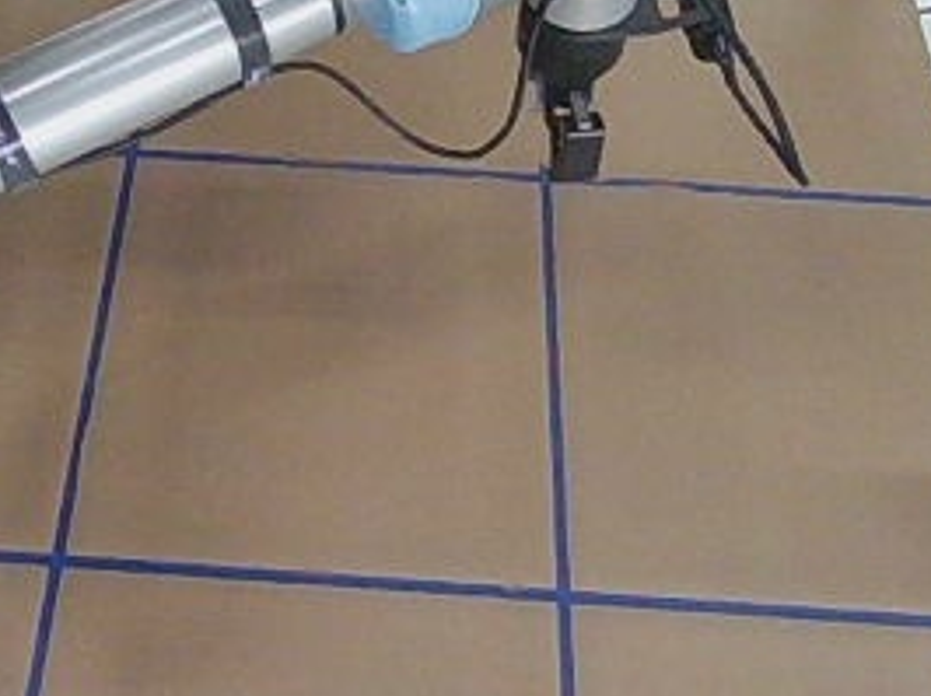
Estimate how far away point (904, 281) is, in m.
1.173
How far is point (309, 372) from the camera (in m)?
1.119
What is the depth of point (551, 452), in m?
1.078
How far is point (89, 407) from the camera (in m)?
1.101
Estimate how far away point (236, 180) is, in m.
1.233
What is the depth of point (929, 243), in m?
1.197
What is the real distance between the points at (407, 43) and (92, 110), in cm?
19.9
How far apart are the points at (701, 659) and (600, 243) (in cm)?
37.9
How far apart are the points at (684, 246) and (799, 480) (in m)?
0.237
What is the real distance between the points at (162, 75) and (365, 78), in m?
0.537
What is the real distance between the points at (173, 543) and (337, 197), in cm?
36.5
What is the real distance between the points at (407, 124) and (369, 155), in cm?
5.3
